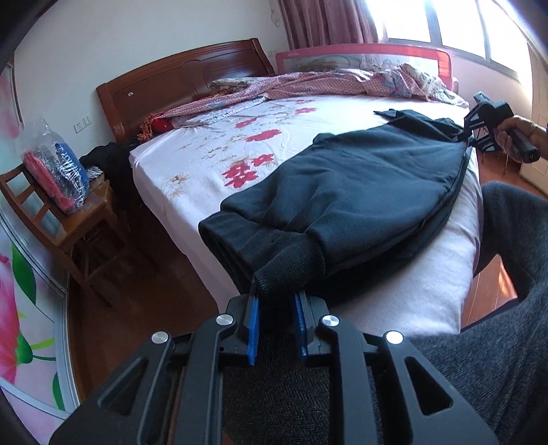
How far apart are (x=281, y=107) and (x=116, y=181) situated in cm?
107.7

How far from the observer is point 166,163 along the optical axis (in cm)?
56.3

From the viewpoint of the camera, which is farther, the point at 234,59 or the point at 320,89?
the point at 234,59

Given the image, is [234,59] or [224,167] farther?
[234,59]

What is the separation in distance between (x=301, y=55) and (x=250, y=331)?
233.5 centimetres

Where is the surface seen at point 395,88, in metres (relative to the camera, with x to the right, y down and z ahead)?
(0.609, -0.707, 0.745)

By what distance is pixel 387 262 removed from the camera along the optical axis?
16.6cm

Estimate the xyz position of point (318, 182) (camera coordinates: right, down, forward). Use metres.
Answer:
(0.048, -0.051, 0.221)

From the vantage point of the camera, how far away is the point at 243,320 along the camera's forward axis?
7.8 centimetres

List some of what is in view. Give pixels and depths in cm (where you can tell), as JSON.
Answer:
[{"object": "wooden chair", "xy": [78, 232]}, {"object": "wooden headboard", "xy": [177, 78], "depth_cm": 137.9}, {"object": "flowered sheet", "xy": [259, 136], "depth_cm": 53.5}, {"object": "bed", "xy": [206, 153], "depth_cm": 52.7}]

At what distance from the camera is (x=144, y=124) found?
1052 mm

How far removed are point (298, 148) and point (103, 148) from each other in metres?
1.49

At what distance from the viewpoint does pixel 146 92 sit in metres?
1.26

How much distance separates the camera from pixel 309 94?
3.246ft

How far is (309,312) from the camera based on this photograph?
3.27 inches

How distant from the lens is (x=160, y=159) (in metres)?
0.63

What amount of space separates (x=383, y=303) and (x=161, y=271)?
1.06 metres
